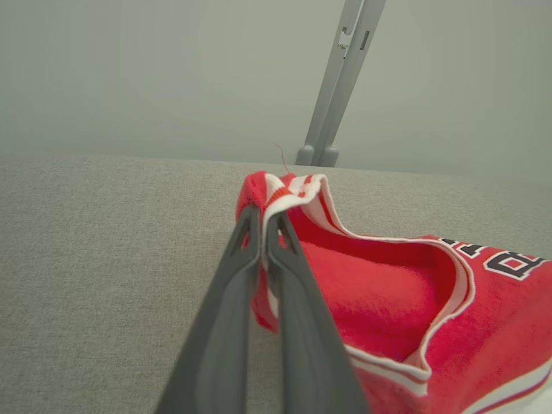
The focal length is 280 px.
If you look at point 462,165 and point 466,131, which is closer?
point 466,131

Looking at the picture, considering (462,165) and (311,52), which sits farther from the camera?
(462,165)

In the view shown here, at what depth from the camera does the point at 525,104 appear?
705mm

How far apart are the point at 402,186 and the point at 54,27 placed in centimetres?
63.0

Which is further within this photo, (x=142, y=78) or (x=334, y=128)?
(x=334, y=128)

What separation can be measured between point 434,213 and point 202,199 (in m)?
0.288

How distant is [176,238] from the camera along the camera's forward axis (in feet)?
0.838

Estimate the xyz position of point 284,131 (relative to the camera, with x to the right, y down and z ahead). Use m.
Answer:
(0.020, -0.176, 0.654)

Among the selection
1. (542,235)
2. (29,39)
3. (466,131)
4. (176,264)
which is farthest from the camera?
(466,131)

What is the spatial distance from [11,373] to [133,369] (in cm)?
7.5

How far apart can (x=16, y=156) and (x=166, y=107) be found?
0.305m

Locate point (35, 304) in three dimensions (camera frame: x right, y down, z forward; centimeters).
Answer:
(-17.5, 7.2, 18.9)

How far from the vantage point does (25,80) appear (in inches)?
18.80

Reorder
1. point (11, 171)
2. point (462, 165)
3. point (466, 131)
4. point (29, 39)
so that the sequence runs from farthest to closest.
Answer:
point (462, 165), point (466, 131), point (29, 39), point (11, 171)

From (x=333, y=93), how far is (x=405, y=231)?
15.85 inches

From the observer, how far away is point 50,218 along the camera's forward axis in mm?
244

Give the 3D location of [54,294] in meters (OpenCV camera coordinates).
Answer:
(-0.166, 0.066, 0.196)

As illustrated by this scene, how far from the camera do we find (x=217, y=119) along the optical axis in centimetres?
60.3

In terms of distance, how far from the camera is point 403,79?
621 mm

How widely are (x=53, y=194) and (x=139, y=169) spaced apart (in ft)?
0.312

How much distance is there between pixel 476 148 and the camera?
0.778 metres

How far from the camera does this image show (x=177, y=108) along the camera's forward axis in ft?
1.875

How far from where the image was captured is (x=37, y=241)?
22.5cm
